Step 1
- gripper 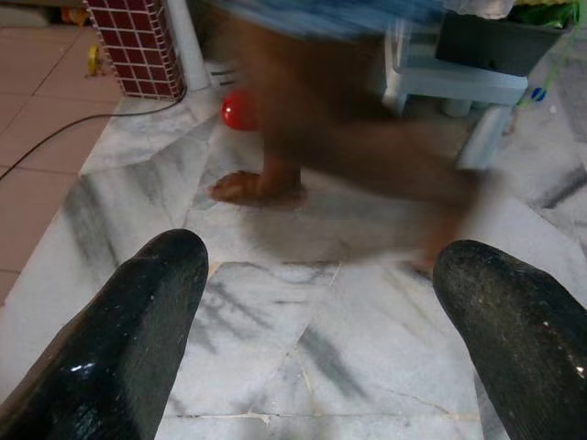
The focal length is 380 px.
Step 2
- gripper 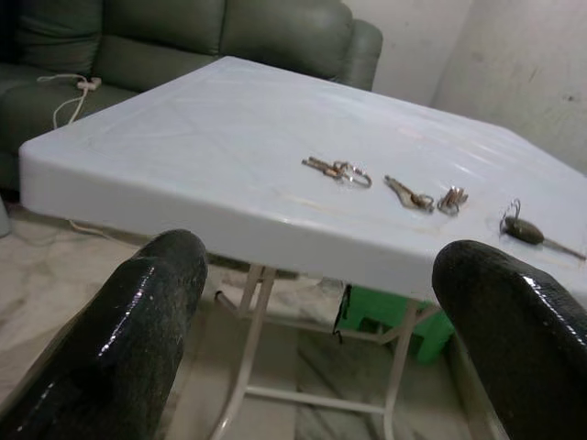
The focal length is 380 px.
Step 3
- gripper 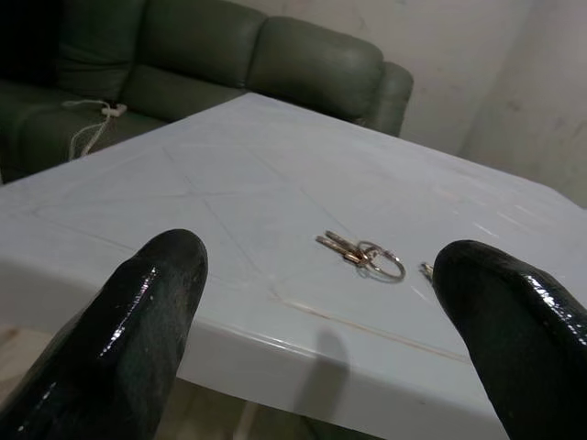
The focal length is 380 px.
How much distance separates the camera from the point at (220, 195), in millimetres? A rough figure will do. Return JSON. {"estimate_mm": 323}
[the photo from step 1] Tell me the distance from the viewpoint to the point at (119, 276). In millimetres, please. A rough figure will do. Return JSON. {"estimate_mm": 71}
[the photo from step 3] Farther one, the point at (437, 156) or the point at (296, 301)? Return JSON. {"estimate": "point at (437, 156)"}
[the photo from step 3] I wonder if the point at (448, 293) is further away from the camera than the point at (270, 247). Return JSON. {"estimate": false}
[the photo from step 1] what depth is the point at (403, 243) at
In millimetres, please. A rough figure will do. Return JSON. {"estimate_mm": 885}
